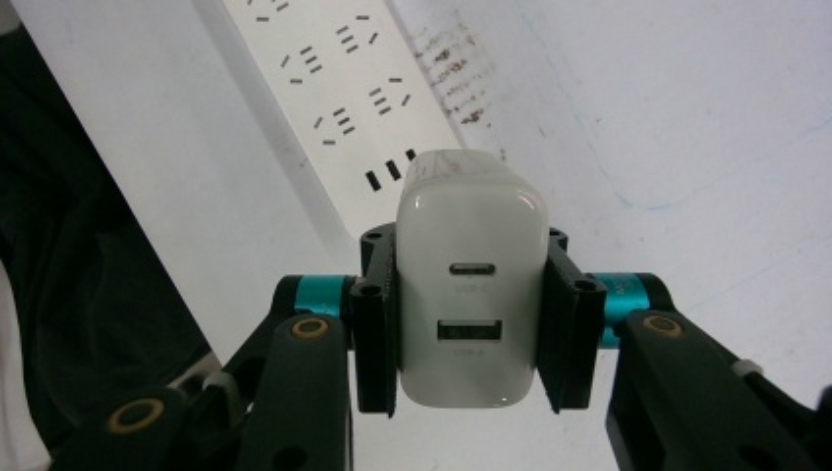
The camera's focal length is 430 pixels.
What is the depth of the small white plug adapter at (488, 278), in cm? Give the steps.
True size ≈ 3.0 cm
Endpoints: (399, 278), (542, 278)
Size in the image = 542 - 399 = 143 px
Depth = focal length · true size / size in the image = 430 · 3.0 / 143 = 9.0 cm
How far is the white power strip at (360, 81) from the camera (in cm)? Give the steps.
True size ≈ 8.4 cm
Endpoints: (289, 121), (411, 54)
Size in the image = √((411 - 289)² + (121 - 54)²) = 139 px
Depth = focal length · true size / size in the image = 430 · 8.4 / 139 = 26.0 cm
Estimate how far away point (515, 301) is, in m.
0.09
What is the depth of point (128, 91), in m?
0.29
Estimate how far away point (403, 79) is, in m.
0.26
